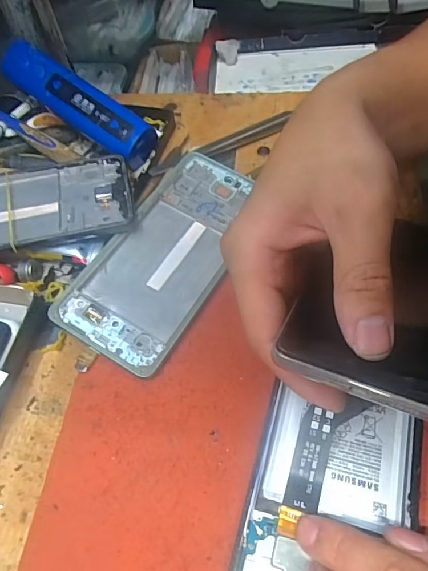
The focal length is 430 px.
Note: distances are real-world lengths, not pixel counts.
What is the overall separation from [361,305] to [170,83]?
516mm

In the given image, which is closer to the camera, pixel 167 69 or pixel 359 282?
pixel 359 282

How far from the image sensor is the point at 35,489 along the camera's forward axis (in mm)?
226

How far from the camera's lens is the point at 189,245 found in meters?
0.291

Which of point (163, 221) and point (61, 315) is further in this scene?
point (163, 221)

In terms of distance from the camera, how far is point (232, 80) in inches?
17.92

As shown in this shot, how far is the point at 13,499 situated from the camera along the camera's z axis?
0.224 meters

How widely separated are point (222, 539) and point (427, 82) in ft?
0.835

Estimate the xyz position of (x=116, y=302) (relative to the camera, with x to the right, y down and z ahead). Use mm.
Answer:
(-60, 11, 269)

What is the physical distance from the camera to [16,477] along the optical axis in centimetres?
23.0

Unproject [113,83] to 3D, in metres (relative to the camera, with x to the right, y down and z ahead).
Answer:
(-0.138, -0.277, 0.596)

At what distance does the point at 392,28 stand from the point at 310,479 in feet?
1.485

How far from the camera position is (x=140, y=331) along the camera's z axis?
0.259 meters

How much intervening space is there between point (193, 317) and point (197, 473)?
0.090 m

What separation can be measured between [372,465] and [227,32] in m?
0.454

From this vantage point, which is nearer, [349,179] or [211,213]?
[349,179]

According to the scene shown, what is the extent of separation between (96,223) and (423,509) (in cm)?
24.3

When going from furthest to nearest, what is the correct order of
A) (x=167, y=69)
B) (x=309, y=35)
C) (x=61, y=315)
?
(x=167, y=69)
(x=309, y=35)
(x=61, y=315)

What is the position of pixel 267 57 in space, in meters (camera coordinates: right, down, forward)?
(0.058, -0.250, 0.476)

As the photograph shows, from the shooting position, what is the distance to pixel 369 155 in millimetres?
178

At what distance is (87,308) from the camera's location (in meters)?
0.265

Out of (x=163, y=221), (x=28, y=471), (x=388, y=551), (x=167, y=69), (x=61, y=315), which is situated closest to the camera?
(x=388, y=551)

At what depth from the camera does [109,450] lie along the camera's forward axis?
0.229 metres
